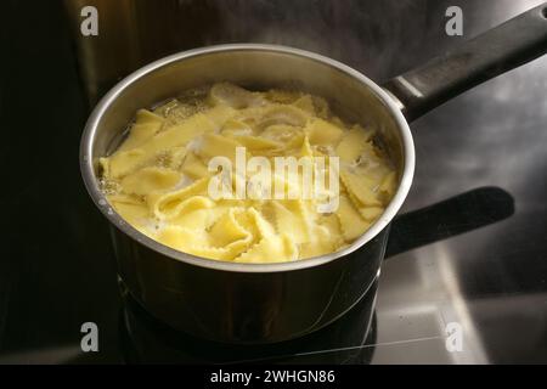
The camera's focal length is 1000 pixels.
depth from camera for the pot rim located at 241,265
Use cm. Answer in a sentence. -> In this image, the depth of the pot rim located at 241,265 is roughly 50.4cm.
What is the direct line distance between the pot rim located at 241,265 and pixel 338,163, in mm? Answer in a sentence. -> As the crow flies, the pot rim located at 241,265 to pixel 338,163 is 141mm.
